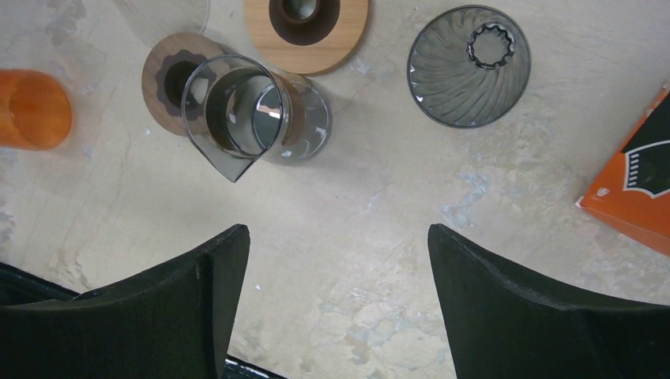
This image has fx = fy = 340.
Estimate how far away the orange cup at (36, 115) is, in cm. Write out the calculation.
Real size: about 8.5 cm
Opposite edges: (36, 71), (36, 149)
Size in pixels = 149 - 71 = 78 px
Depth = focal length * real size / size in pixels = 340 * 8.5 / 78 = 37.1 cm
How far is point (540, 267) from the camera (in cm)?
33.4
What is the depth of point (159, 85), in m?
0.34
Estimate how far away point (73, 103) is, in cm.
38.7
